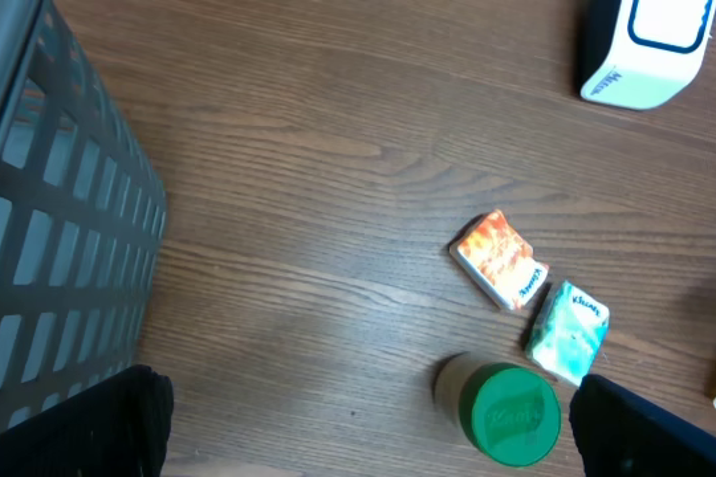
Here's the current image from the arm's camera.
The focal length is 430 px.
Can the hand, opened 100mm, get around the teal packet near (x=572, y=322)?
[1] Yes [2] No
[1] Yes
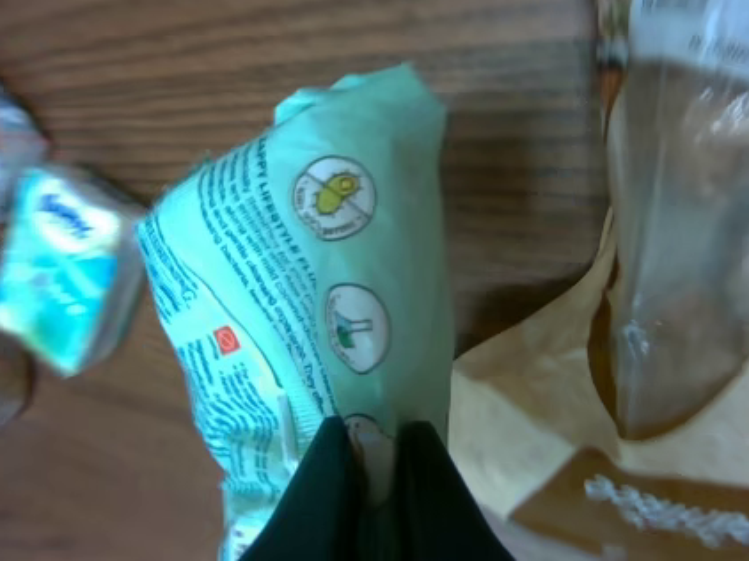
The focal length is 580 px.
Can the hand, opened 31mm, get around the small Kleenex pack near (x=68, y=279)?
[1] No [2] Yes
[1] No
